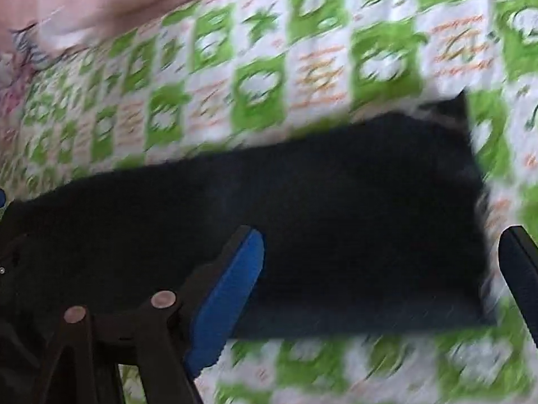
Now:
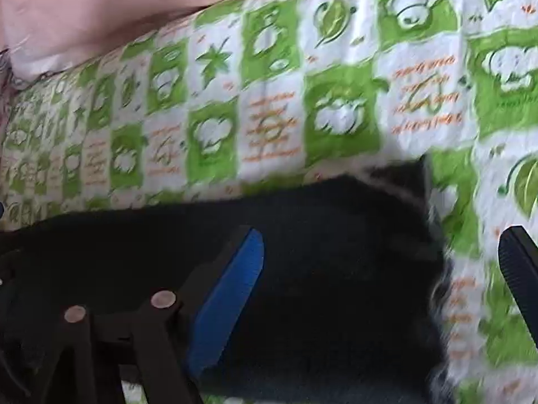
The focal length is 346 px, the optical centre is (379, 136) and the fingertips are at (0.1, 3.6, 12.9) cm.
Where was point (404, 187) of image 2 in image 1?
[449, 115]
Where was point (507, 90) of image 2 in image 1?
[529, 43]
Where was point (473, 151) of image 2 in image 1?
[502, 92]
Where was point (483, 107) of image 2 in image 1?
[509, 56]
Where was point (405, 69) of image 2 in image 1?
[442, 26]
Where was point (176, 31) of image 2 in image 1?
out of view
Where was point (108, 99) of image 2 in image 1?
[147, 62]
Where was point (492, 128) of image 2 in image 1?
[518, 73]
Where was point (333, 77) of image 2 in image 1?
[378, 33]
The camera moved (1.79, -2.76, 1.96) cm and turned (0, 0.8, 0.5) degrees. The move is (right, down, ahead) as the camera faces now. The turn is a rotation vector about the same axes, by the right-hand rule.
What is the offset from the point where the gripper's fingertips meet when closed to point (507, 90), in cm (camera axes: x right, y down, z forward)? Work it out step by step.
Match in image 1: (529, 43)
Lens distortion: too large to triangulate
Depth by eye ≈ 13.8 cm
Right of the camera ≈ 5.4 cm
Down from the camera ≈ -1.9 cm
Offset = (right, down, depth) - fingertips = (5.4, -1.9, 13.8) - (0.1, 3.6, 12.9) = (5.3, -5.5, 0.9) cm
Would closing now pinch that exact spot? no
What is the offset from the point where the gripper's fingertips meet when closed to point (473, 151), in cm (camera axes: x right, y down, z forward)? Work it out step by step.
Match in image 1: (502, 92)
Lens distortion: small
Without the rotation = (502, 92) rotated by (0, -0.8, -0.5) degrees = (496, 91)
Parallax in y = 91 - 151 = -60 px
Pixels from centre = 91 - 136 = -45 px
Depth = (focal length × move down - pixels from centre × move ahead) / parallax = (346 × (-2.76) - (-45) × 1.96) / (-60) = (-954.96 - (-88.2)) / (-60) = -866.76 / (-60) = 14.4 cm
Right of the camera = (x - centre x) × depth / focal length = (473 - 379) × 14.4 / 346 = 3.9 cm
Down from the camera = (y - centre y) × depth / focal length = (151 - 136) × 14.4 / 346 = 0.6 cm
Offset = (right, down, depth) - fingertips = (3.9, 0.6, 14.4) - (0.1, 3.6, 12.9) = (3.8, -3.0, 1.5) cm
Would closing now pinch that exact spot? no
